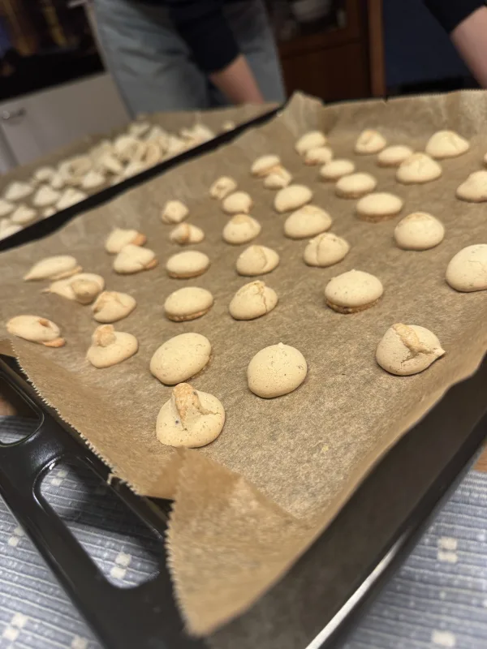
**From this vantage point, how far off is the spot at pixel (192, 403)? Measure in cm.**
38.4 centimeters.

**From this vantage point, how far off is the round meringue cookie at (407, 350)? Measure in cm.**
38.5 centimeters.

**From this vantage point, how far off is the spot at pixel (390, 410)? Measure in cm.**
37.8 centimeters.

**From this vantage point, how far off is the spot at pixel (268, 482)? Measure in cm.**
35.8 centimeters.

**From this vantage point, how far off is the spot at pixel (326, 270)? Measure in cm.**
49.8 centimeters.

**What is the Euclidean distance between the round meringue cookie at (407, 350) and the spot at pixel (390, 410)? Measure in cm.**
3.4 centimeters.

